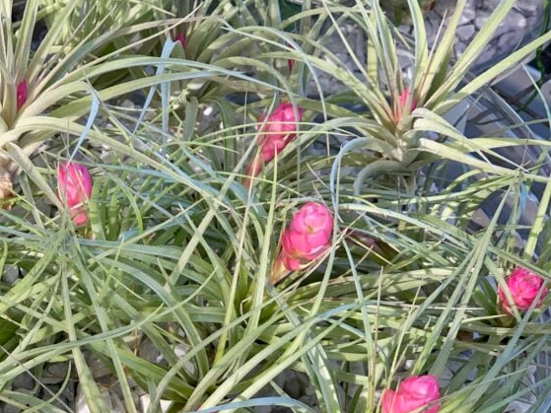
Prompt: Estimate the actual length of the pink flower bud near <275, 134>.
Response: Around 48 millimetres

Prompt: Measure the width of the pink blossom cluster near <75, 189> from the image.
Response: Around 19 millimetres

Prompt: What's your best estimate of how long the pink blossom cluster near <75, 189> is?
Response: Around 35 millimetres

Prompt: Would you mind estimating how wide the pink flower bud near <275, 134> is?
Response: Around 20 millimetres

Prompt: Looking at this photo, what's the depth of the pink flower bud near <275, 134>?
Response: Around 966 millimetres

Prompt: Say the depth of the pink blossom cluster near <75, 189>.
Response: Around 913 millimetres

